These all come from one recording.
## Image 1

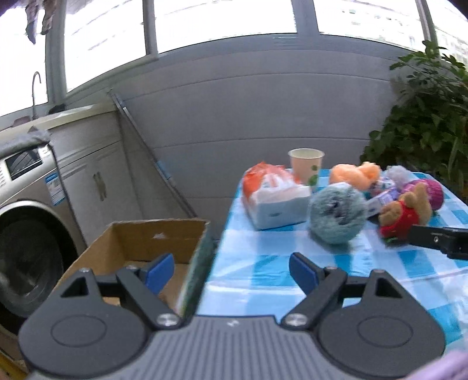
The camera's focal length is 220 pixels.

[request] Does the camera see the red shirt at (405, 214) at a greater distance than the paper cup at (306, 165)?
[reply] no
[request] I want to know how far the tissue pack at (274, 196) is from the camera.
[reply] Around 317 mm.
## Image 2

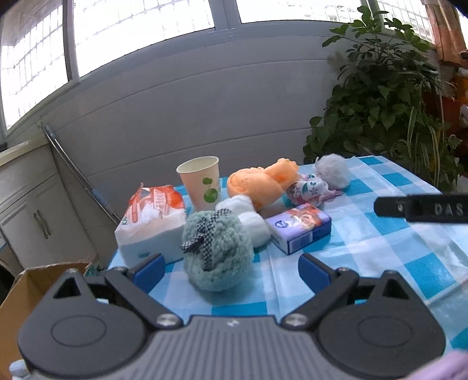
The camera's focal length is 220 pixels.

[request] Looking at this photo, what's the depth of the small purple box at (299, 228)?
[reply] I'd say 242 mm.
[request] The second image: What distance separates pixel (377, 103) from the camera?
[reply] The depth is 555 mm.
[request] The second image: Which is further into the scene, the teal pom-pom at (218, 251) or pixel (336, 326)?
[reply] I'd go with the teal pom-pom at (218, 251).
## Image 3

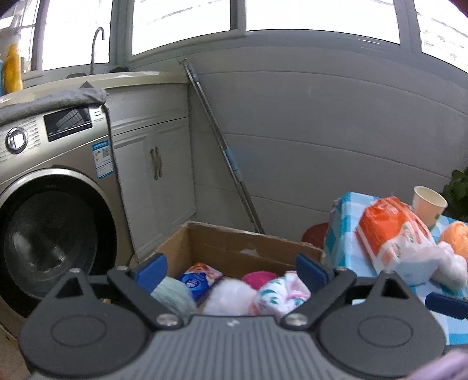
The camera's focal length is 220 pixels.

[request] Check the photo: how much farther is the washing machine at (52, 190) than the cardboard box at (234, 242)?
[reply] By about 86 mm.
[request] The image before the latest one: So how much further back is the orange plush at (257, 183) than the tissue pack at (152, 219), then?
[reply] The gap is 48 mm.
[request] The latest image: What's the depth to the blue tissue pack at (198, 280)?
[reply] About 301 mm from the camera.
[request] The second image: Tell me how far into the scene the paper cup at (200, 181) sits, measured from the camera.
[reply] Roughly 332 mm.
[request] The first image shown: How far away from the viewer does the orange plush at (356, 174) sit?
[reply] Somewhere near 352 mm.
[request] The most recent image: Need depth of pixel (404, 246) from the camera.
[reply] Around 185 mm.
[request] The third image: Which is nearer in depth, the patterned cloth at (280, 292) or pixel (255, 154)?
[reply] The patterned cloth at (280, 292), it seems.
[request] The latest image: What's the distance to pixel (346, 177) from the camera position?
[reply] Pixel (346, 177) sits about 803 mm away.
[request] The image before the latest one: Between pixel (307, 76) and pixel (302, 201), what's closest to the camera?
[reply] Pixel (302, 201), I think.
